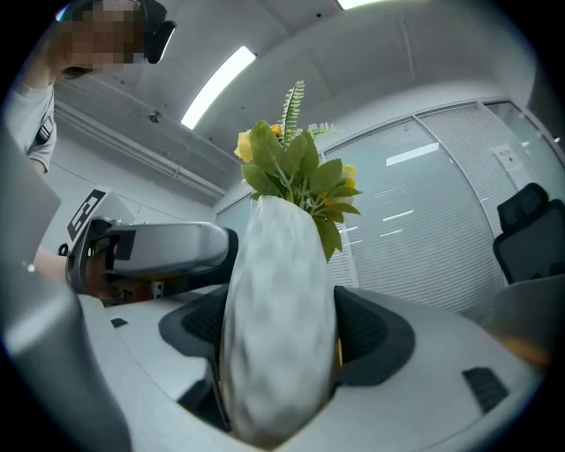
1. Give the depth of the spot at pixel (214, 198) relative to the camera. Measure in feet. Digits only.
8.9
2. what is distance of the spot at pixel (172, 201) to the camera
Measure in feet. Digits only.
6.6
3. Compute the depth of the spot at pixel (226, 193) in camera coordinates. Measure in feet. Digits only.
8.1
4. how far apart the spot at pixel (226, 193) and the spot at pixel (232, 105)
Measure in feet. Digits only.
5.3
5. At what distance from the camera does the spot at pixel (221, 176) appear? Measure in feet. Digits only.
8.8
6. Estimate the distance that separates the spot at pixel (214, 198) and the spot at pixel (380, 232). Measure in feet. Digits only.
9.8
7. Is the spot at pixel (232, 105) nearer to the camera than the spot at pixel (380, 232), or the other way round?
spot at pixel (380, 232)
